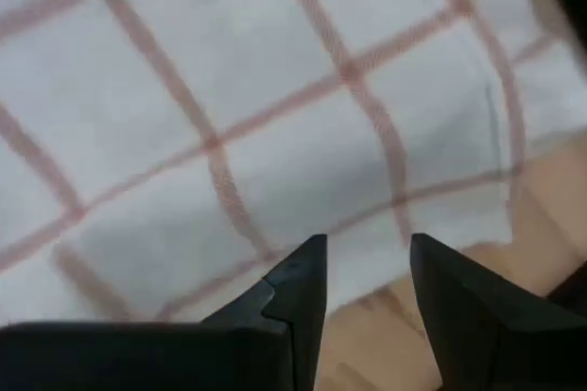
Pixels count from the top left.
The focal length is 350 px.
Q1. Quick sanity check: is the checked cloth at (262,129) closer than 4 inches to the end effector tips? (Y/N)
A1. Y.

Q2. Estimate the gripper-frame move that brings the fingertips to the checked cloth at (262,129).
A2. Left 1.7 inches, up 1.1 inches and forward 2.2 inches.

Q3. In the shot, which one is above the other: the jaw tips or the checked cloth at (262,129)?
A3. The checked cloth at (262,129).

